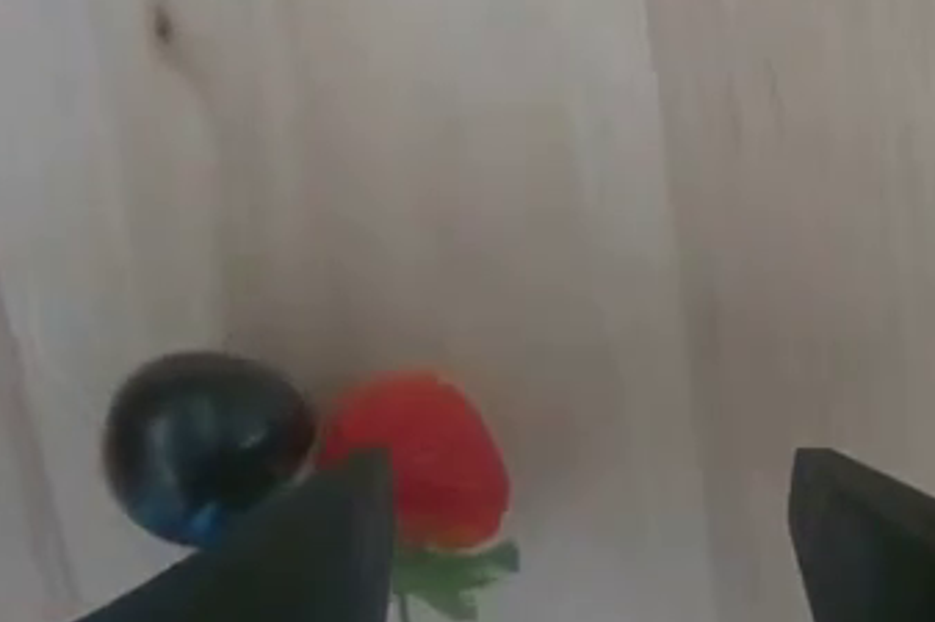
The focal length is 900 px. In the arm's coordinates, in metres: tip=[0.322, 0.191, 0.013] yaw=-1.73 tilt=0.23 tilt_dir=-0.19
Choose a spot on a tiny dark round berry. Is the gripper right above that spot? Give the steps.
Tiny dark round berry: pixel (206, 443)
Spot straight below the gripper: (598, 450)
Offset right in the picture ≈ -0.050 m
Offset up in the picture ≈ 0.007 m
Picture right, in the arm's axes = (cos(yaw), sin(yaw)) = (cos(-1.73), sin(-1.73)) = (-0.159, -0.987)
Picture up, in the arm's axes = (-sin(yaw), cos(yaw)) = (0.987, -0.159)
Move = offset right * picture right + offset up * picture up = -0.050 * (-0.159, -0.987) + 0.007 * (0.987, -0.159) = (0.015, 0.048) m
New position = tip + move = (0.322, 0.191) + (0.015, 0.048) = (0.337, 0.239) m
Length of the move = sqrt(0.015^2 + 0.048^2) = 0.050 m
Lined up (within 0.02 m)? 0.050 >= 0.02, so no
